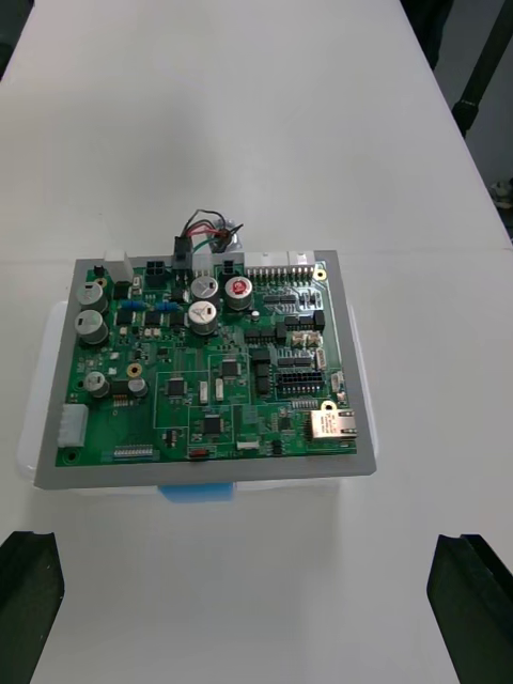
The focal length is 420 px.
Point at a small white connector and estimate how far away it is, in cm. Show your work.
Pixel: (74, 421)
Edge pixels: (70, 445), (76, 404)
Apparent size = sqrt((76 - 70)^2 + (445 - 404)^2) = 41 px
Actual size ≈ 2.4 cm
Distance from the camera = focal length * actual size / apparent size = 420 * 2.4 / 41 = 24.6 cm
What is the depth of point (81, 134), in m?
0.614
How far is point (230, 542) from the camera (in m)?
0.349
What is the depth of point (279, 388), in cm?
25.4
